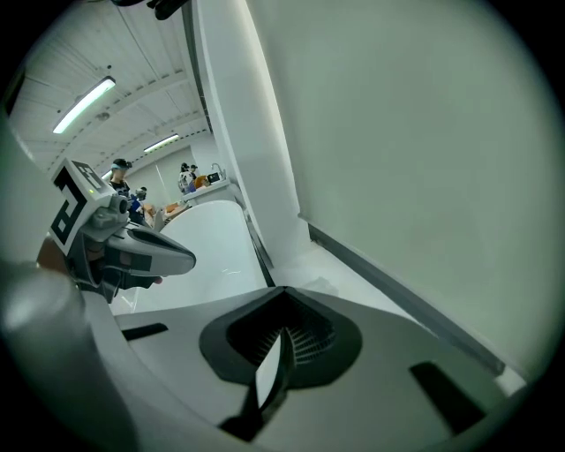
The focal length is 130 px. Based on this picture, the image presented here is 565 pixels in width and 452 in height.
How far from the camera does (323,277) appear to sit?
45.9 centimetres

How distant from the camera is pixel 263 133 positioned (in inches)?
15.04

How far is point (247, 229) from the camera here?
65.7 cm

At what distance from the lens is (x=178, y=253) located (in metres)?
0.123

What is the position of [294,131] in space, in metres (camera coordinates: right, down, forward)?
(0.029, -0.262, 0.332)

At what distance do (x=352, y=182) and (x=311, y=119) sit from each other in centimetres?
17.5

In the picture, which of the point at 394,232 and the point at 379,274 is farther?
the point at 379,274

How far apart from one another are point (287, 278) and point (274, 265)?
0.089m

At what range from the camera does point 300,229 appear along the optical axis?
56.4cm

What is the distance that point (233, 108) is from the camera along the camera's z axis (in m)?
0.318

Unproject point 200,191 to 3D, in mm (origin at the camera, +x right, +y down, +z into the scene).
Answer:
(-831, -325, 1182)

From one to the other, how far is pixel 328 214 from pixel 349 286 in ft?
0.842

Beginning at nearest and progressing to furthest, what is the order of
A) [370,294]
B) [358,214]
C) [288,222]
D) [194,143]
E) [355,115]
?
1. [355,115]
2. [358,214]
3. [370,294]
4. [288,222]
5. [194,143]

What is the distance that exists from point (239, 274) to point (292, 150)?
0.798m

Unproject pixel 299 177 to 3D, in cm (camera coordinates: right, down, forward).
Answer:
(5.0, -14.9, 40.9)

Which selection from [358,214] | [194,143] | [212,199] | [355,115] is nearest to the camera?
[355,115]

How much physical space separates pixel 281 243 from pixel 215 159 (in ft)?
17.393

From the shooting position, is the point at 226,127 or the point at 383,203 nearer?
the point at 383,203

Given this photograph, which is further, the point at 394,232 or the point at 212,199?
the point at 212,199

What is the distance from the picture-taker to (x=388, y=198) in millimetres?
173

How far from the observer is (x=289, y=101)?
288 millimetres

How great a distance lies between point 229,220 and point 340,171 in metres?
0.831

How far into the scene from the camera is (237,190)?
4.299ft
